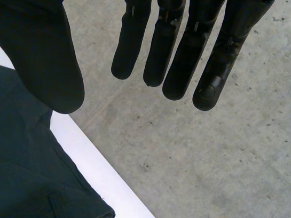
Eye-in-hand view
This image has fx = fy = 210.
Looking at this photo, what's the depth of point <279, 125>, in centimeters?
Around 50.0 cm.
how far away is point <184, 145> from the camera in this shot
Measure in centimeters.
Maybe 55.3 cm.
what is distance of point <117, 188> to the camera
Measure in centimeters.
The camera is 53.7 cm from point <117, 188>.
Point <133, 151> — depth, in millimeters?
It's 586 mm away.
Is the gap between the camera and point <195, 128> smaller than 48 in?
yes
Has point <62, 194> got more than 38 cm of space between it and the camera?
no
